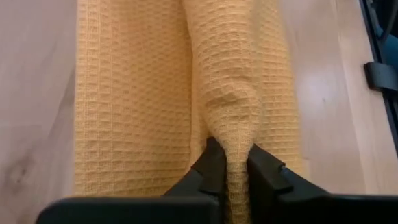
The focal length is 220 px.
Prompt: Need depth of the surface at 147,77 from the camera. Measure in metres. Answer in a sentence.
Response: The camera's distance to the surface at 147,77 comes out to 0.112 meters.

Prompt: Need depth of the surface at 123,188 from the camera. Measure in metres. Answer in a sentence.
Response: The camera's distance to the surface at 123,188 comes out to 0.095 meters.

Prompt: Need depth of the cloth at 159,90 from the camera. Measure in metres. Answer in a sentence.
Response: The camera's distance to the cloth at 159,90 comes out to 0.113 meters.

Prompt: Need depth of the surface at 131,119 from the camera. Measure in metres. Answer in a sentence.
Response: The camera's distance to the surface at 131,119 comes out to 0.103 meters.

Prompt: Need depth of the surface at 144,63 from the camera. Measure in metres. Answer in a sentence.
Response: The camera's distance to the surface at 144,63 comes out to 0.114 meters.

Prompt: Need depth of the surface at 382,180 from the camera. Measure in metres. Answer in a sentence.
Response: The camera's distance to the surface at 382,180 comes out to 0.164 meters.

Prompt: How far from the camera would you say the surface at 379,63 is in metres? Tell me briefly.
Response: The depth of the surface at 379,63 is 0.201 meters.

